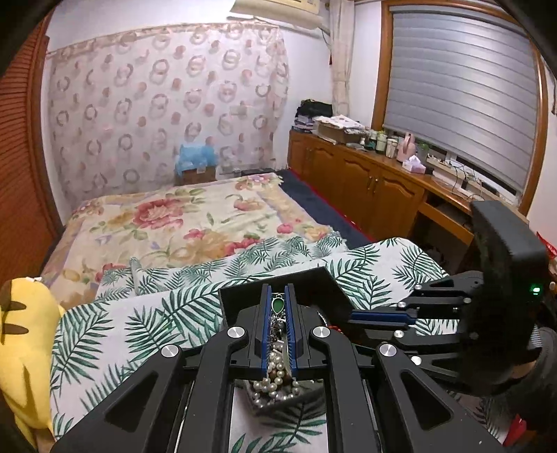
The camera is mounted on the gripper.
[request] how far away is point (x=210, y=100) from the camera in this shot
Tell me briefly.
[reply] 155.8 cm or so.
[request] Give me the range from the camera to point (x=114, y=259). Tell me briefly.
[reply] Looks like 64.3 cm.
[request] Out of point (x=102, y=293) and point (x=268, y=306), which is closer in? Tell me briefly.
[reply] Point (x=268, y=306) is nearer the lens.
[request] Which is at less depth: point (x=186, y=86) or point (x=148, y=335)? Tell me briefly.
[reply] That's point (x=148, y=335).
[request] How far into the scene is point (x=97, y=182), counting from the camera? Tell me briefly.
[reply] Around 138.0 cm.
